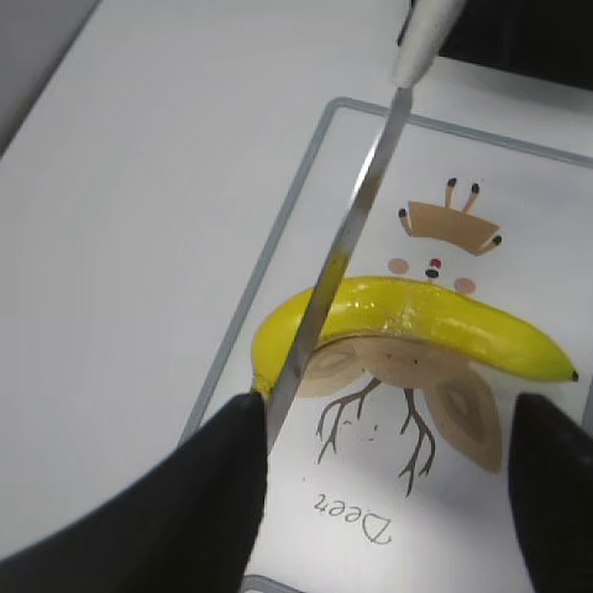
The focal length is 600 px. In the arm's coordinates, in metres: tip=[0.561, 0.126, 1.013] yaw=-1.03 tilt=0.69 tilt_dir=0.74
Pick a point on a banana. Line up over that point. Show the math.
Banana: pixel (398, 308)
Where the gripper would land: (443, 464)
Gap right in the image: about -0.021 m
Gap up in the image: about 0.083 m
Image right, in the arm's axes = (cos(yaw), sin(yaw)) = (cos(-1.03), sin(-1.03)) = (0.515, -0.857)
Image up, in the arm's axes = (-sin(yaw), cos(yaw)) = (0.857, 0.515)
Move = gap right * image right + gap up * image up = -0.021 * (0.515, -0.857) + 0.083 * (0.857, 0.515) = (0.060, 0.061) m
Goal = tip + move = (0.561, 0.126) + (0.060, 0.061) = (0.621, 0.187) m
Length of the move = sqrt(0.060^2 + 0.061^2) = 0.086 m
Lined up before moving (within 0.02 m)? 0.086 >= 0.02, so no
